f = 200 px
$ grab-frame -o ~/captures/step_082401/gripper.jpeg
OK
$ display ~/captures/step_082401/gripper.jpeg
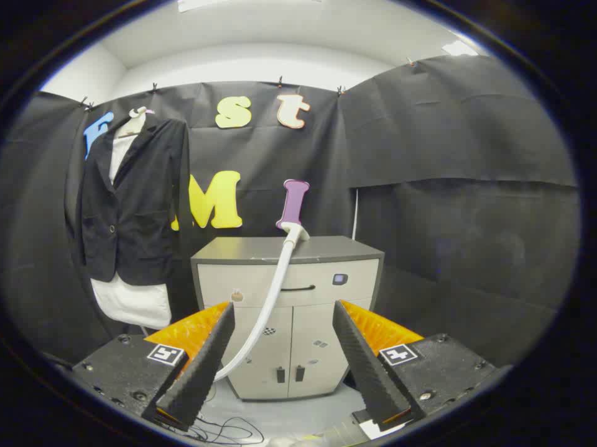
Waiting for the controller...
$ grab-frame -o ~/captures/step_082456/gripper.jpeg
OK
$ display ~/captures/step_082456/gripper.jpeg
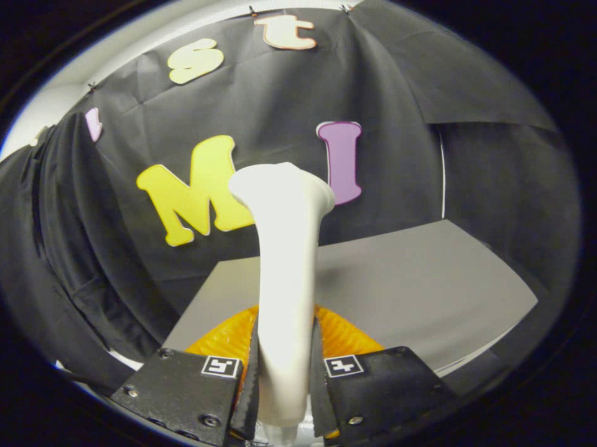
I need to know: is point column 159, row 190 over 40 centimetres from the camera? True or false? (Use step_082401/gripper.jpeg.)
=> true
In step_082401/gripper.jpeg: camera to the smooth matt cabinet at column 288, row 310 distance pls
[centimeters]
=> 52.9
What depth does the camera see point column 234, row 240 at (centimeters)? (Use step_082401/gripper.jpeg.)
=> 70.1
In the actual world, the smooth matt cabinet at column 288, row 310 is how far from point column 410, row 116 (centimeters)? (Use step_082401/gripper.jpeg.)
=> 92.1
